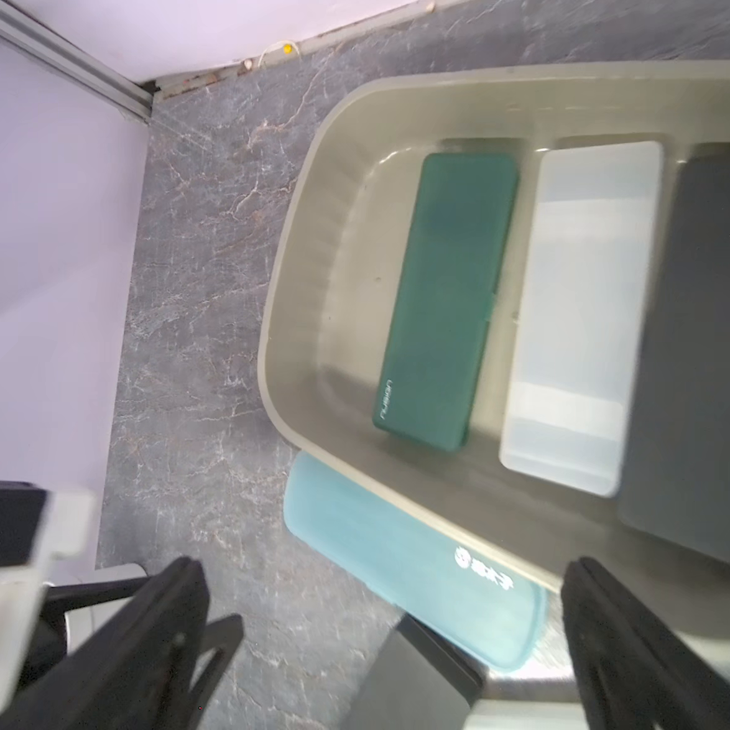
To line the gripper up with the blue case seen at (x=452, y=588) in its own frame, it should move 5.0 centimetres right and 17.8 centimetres down.
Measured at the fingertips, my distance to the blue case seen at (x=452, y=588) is 22.4 centimetres.
